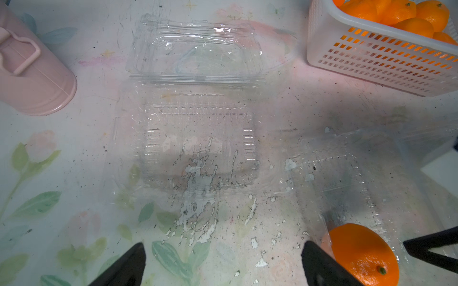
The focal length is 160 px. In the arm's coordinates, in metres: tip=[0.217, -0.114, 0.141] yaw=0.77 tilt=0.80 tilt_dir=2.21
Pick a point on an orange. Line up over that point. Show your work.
Orange: at (363, 253)
Going straight down, the gripper lands at: (210, 224)
Error right in the picture: about 0.172 m
Error up in the picture: about -0.027 m
Picture right, in the arm's axes = (cos(yaw), sin(yaw)) = (cos(0.77), sin(0.77)) = (0.718, 0.696)
Picture up, in the arm's axes = (-sin(yaw), cos(yaw)) = (-0.696, 0.718)
Move = error right * picture right + error up * picture up = 0.172 * (0.718, 0.696) + (-0.027) * (-0.696, 0.718) = (0.142, 0.100) m
Target = tip + move = (0.217, -0.114) + (0.142, 0.100) = (0.359, -0.014) m
Distance to move = sqrt(0.142^2 + 0.100^2) = 0.174 m
Lined up to begin with (within 0.02 m)? 0.174 >= 0.02, so no
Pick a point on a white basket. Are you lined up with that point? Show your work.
White basket: at (355, 47)
Going straight down, the gripper lands at: (210, 224)
Error right in the picture: about 0.229 m
Error up in the picture: about 0.256 m
Picture right, in the arm's axes = (cos(yaw), sin(yaw)) = (cos(0.77), sin(0.77)) = (0.718, 0.696)
Picture up, in the arm's axes = (-sin(yaw), cos(yaw)) = (-0.696, 0.718)
Move = error right * picture right + error up * picture up = 0.229 * (0.718, 0.696) + 0.256 * (-0.696, 0.718) = (-0.014, 0.343) m
Target = tip + move = (0.217, -0.114) + (-0.014, 0.343) = (0.203, 0.229) m
Distance to move = sqrt((-0.014)^2 + 0.343^2) = 0.343 m
Lined up (within 0.02 m)? 0.343 >= 0.02, so no
